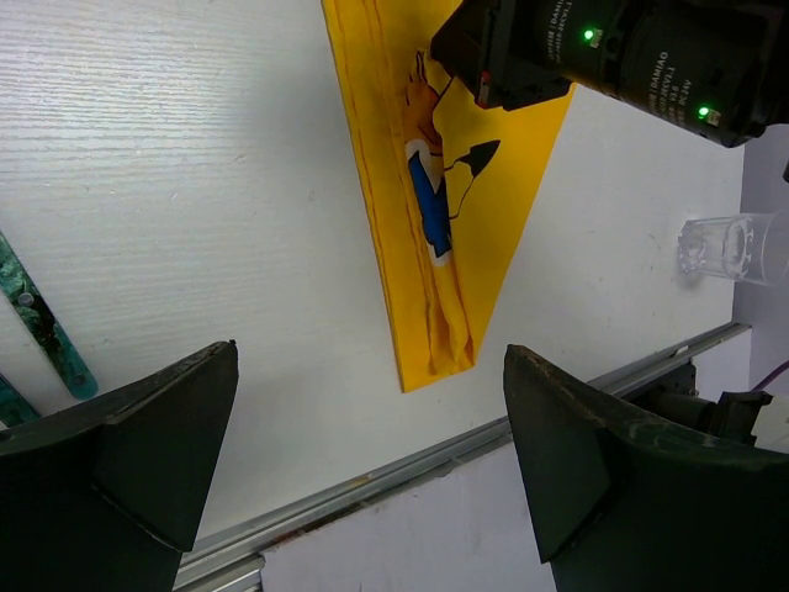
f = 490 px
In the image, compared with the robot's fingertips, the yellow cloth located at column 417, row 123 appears higher.
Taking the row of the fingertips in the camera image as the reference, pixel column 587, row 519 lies below it.
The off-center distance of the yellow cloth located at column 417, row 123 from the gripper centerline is 1.0 inches to the right.
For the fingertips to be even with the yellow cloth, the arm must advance 8.7 inches.
